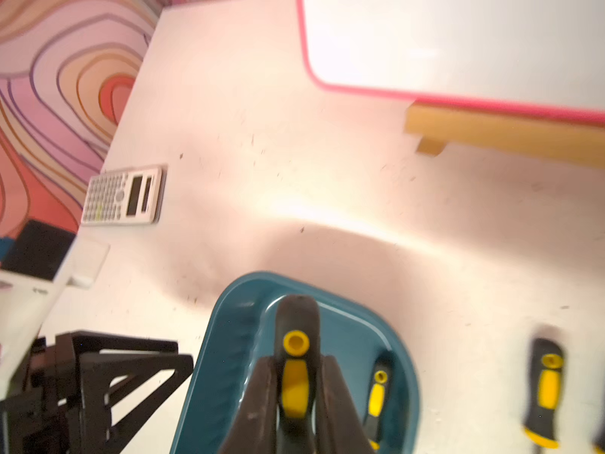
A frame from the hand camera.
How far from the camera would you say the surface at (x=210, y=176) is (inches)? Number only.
12.9

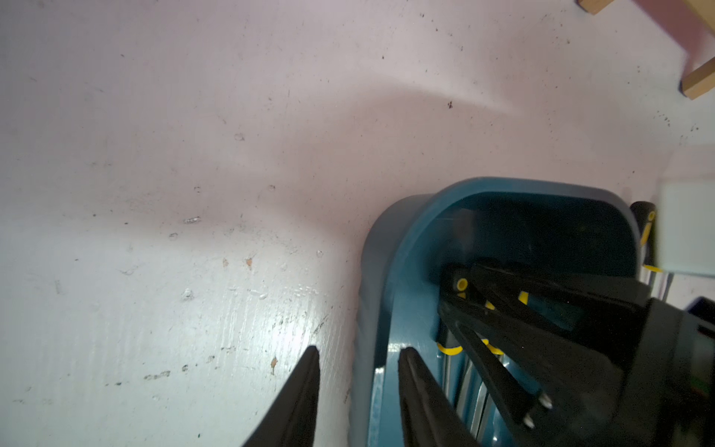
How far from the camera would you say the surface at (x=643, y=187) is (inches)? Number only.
9.3

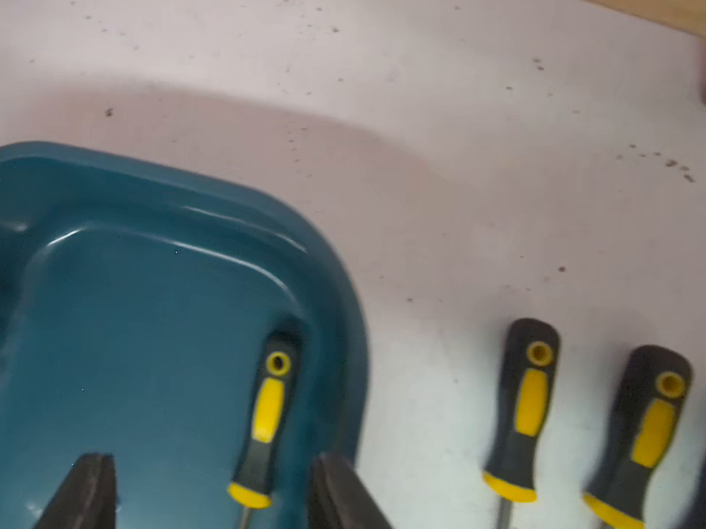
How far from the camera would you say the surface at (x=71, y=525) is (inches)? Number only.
2.7

